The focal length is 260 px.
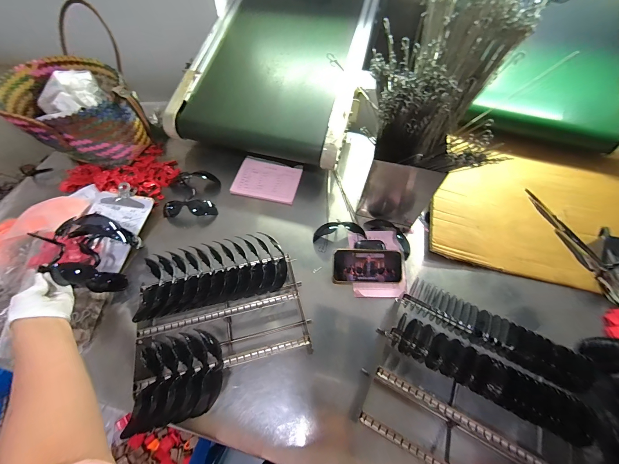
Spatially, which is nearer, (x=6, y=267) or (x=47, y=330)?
(x=47, y=330)

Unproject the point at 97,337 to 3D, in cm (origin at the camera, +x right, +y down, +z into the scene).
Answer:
(-43.7, 21.7, 53.9)

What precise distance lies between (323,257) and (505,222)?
0.48 metres

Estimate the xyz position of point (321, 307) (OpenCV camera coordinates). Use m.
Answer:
(0.054, 0.342, 1.185)

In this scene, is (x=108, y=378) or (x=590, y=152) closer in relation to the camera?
(x=108, y=378)

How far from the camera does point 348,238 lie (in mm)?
665

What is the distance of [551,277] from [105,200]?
3.612ft

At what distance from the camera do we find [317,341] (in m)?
1.14

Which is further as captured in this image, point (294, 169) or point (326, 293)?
point (326, 293)

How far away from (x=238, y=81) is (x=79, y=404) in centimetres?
79.1

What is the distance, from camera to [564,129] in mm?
765

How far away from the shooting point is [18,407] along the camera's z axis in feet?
1.00

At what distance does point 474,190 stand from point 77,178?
3.587ft

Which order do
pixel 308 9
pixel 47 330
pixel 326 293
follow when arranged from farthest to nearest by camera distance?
pixel 326 293, pixel 308 9, pixel 47 330

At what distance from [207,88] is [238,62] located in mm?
132

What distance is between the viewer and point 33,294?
0.43m

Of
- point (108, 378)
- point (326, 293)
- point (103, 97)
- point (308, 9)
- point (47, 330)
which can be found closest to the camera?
point (47, 330)

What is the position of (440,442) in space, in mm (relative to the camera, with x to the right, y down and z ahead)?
(227, 365, 453)

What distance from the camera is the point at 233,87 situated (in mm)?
758

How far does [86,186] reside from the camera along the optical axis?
72.1cm

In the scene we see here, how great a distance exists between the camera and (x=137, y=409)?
0.39 metres

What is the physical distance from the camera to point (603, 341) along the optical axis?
527mm

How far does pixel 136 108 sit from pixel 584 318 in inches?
45.48
